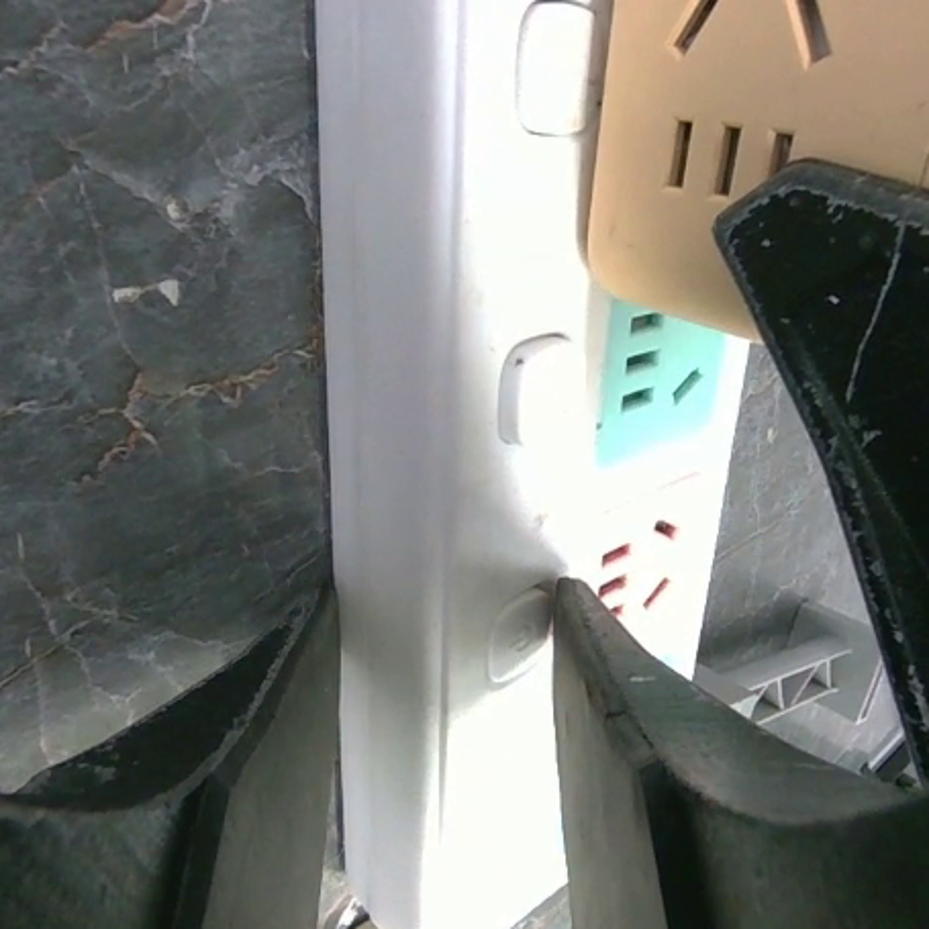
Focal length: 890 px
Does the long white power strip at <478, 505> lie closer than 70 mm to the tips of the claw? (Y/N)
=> Y.
